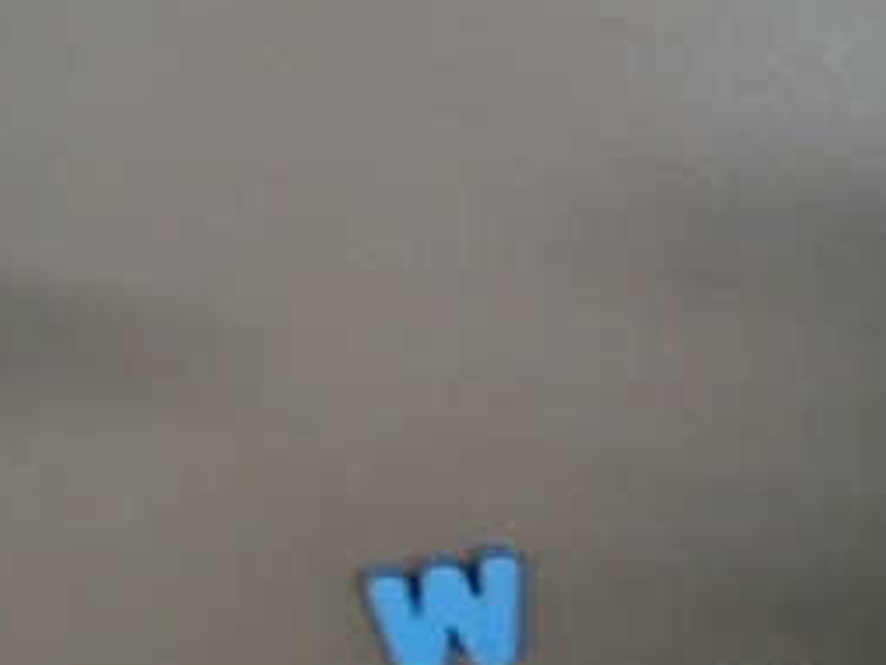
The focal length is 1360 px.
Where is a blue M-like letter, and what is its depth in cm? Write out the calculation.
Pixel: (446, 607)
Endpoints: (378, 630), (520, 605)
Apparent span = sqrt((520 - 378)^2 + (630 - 605)^2) = 144 px
Physical span ≈ 3.7 cm
Distance from the camera = focal length * physical span / apparent span = 1360 * 3.7 / 144 = 34.9 cm
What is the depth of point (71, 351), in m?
0.344
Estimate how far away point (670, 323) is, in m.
0.349
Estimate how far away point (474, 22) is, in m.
0.333
